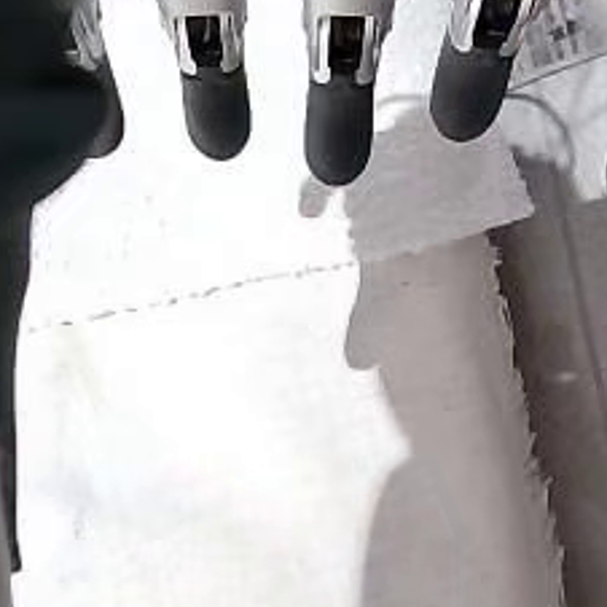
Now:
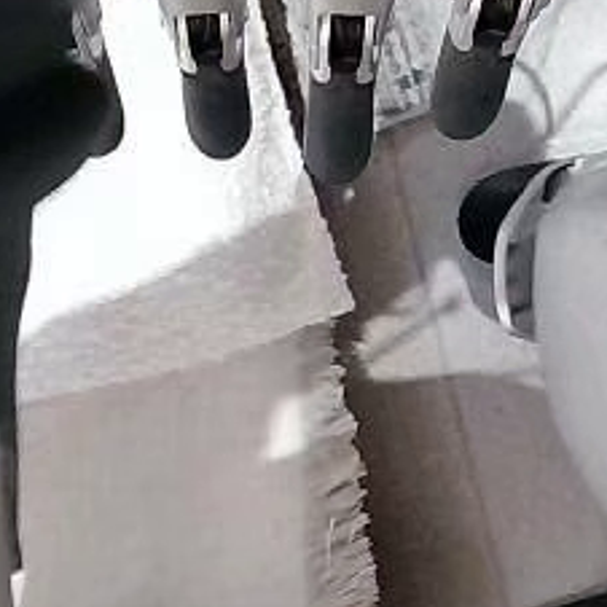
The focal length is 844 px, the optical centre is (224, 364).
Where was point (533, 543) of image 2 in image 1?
out of view
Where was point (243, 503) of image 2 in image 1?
[407, 415]
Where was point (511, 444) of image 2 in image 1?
out of view
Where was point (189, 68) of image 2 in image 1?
on the gripper
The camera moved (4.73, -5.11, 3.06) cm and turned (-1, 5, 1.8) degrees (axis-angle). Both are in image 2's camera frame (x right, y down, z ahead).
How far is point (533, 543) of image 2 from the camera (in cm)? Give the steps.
In image 1: out of view, so can't triangulate
Estimated depth: about 61.1 cm
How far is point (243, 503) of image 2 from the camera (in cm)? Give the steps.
In image 1: (407, 415)
Lens distortion: small
With the camera's turn undone = (407, 415) rotated by (1, -5, -1.8) degrees = (332, 395)
Parallax in y = 395 - 503 = -108 px
Pixels from centre = 395 - 364 = 31 px
Depth = (focal length * move down - pixels from centre * move ahead) / parallax = (844 * (-5.11) - 31 * 3.06) / (-108) = (-4312.84 - 94.86) / (-108) = -4407.7 / (-108) = 40.8 cm
